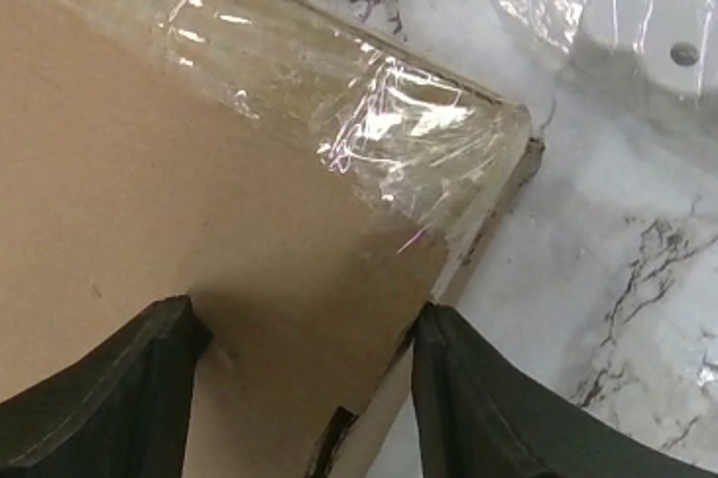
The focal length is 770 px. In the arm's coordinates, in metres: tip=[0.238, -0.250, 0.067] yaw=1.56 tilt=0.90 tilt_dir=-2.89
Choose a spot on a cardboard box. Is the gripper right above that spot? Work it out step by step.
Cardboard box: pixel (10, 115)
Spot straight below the gripper: (304, 321)
Gap right in the image ≈ -0.064 m
Gap up in the image ≈ 0.041 m
Image right, in the arm's axes = (cos(yaw), sin(yaw)) = (cos(1.56), sin(1.56)) = (0.011, 1.000)
Image up, in the arm's axes = (-sin(yaw), cos(yaw)) = (-1.000, 0.011)
Move = gap right × image right + gap up × image up = -0.064 × (0.011, 1.000) + 0.041 × (-1.000, 0.011) = (-0.042, -0.064) m
New position = tip + move = (0.238, -0.250) + (-0.042, -0.064) = (0.196, -0.314) m
Length of the move = √((-0.042)² + (-0.064)²) = 0.077 m
Lined up (within 0.02 m)? 0.077 ≥ 0.02, so no
